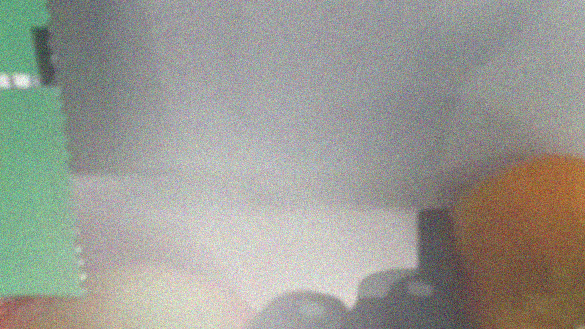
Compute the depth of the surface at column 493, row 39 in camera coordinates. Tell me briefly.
14.9 centimeters from the camera.

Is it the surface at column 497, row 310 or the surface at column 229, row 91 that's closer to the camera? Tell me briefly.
That's the surface at column 497, row 310.

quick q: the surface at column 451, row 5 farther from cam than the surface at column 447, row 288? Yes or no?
Yes.

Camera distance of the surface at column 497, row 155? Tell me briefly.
It's about 16.5 centimeters away.

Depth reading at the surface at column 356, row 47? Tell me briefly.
About 15.1 centimeters.

